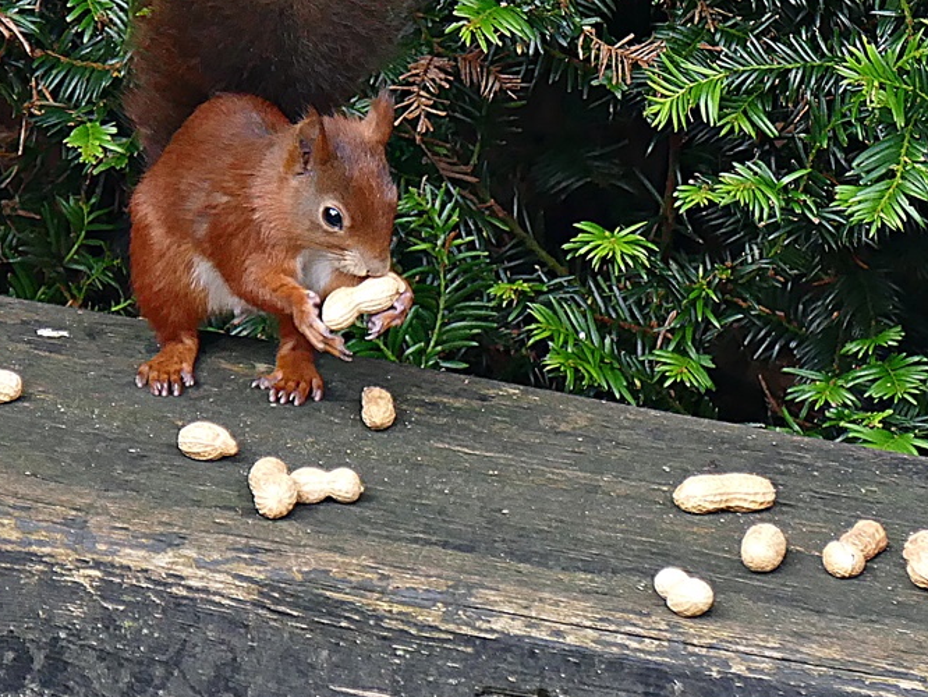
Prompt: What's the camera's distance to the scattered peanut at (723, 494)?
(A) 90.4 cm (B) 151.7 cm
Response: (A) 90.4 cm

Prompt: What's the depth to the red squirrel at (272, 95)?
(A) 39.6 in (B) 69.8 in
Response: (A) 39.6 in

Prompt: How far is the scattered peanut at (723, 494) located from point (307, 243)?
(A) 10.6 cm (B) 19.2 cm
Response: (B) 19.2 cm

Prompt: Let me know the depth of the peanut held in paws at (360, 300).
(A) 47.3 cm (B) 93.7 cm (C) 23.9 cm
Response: (B) 93.7 cm

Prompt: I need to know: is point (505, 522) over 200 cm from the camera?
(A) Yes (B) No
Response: (B) No

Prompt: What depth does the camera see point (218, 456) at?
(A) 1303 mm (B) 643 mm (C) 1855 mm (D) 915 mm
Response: (D) 915 mm

